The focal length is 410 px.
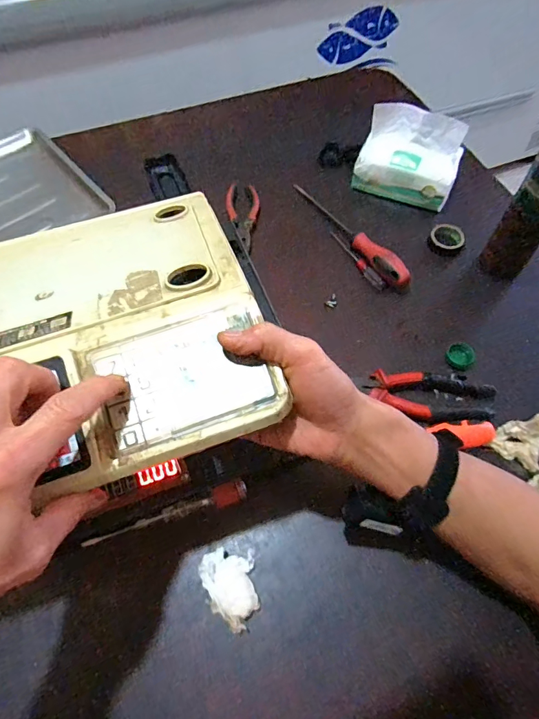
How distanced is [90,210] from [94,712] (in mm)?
566

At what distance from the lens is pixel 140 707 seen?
1.131 ft

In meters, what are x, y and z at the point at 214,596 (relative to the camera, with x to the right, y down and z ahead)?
(-0.049, 0.215, 0.366)

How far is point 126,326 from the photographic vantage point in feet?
1.01

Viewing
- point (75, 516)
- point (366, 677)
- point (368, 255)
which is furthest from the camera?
point (368, 255)

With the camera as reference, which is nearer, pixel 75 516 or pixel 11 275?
pixel 75 516

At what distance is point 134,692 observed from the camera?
1.149 ft

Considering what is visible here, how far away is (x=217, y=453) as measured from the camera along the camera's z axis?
1.364ft

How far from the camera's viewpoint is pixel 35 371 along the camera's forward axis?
250mm

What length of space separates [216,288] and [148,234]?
143 mm

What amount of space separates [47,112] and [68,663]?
1.35 m

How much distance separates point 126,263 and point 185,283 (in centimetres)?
8.2

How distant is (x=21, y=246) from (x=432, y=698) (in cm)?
59.6

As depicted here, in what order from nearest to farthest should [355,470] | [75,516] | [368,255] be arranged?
[75,516] → [355,470] → [368,255]

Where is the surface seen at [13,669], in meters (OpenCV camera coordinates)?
(-0.216, 0.263, 0.349)

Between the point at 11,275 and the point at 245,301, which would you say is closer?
the point at 245,301

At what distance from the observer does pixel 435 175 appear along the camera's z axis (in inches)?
24.25

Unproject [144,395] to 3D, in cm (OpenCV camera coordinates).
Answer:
(-8.4, 2.5, 28.4)

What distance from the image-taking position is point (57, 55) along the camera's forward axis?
3.888 ft

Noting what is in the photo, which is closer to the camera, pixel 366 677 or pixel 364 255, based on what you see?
pixel 366 677

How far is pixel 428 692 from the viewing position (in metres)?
0.34

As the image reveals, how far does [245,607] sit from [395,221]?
0.54 metres

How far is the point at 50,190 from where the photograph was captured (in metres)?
0.62
